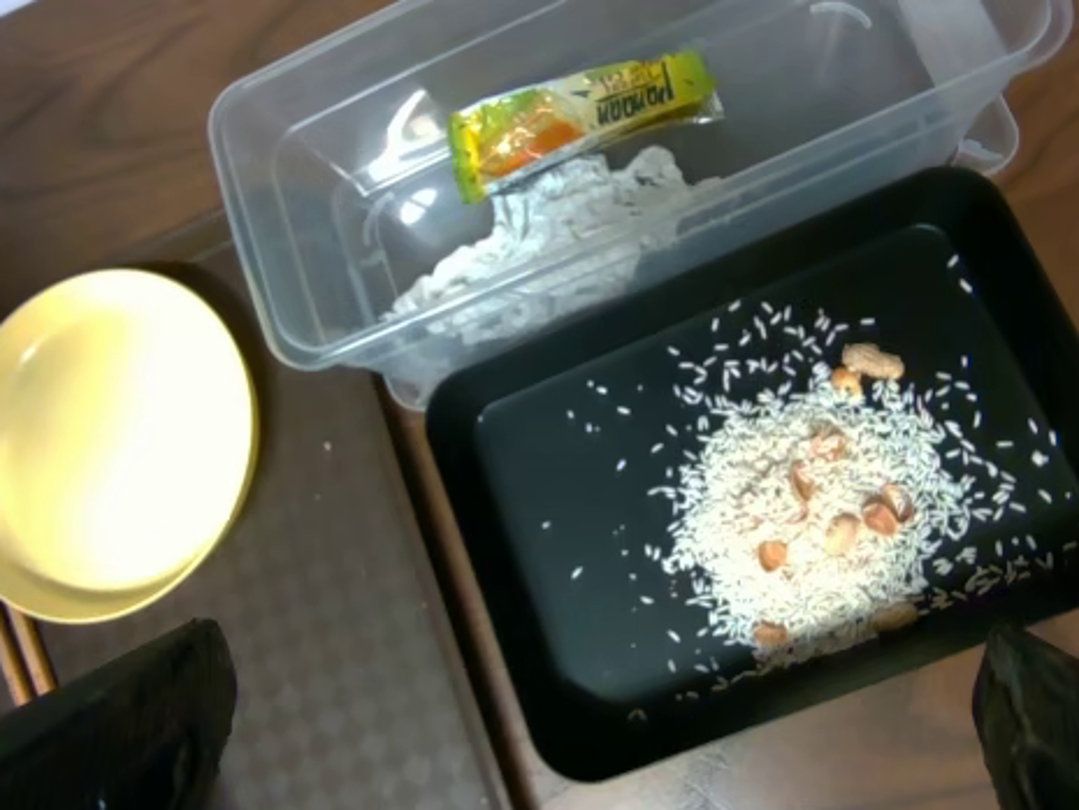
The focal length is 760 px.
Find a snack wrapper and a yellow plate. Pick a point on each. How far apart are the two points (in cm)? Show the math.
Snack wrapper: pixel (525, 128), depth ~ 36.6 cm
Yellow plate: pixel (98, 453), depth ~ 40.9 cm
Difference across the image ~ 28.7 cm
Depth difference = 40.9 - 36.6 = 4.3 cm
Total distance = sqrt(difference across the image**2 + depth difference**2) = sqrt(28.7**2 + 4.3**2) = 29.0 cm
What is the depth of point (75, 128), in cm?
45.3
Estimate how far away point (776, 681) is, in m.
0.334
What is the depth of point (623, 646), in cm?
34.9
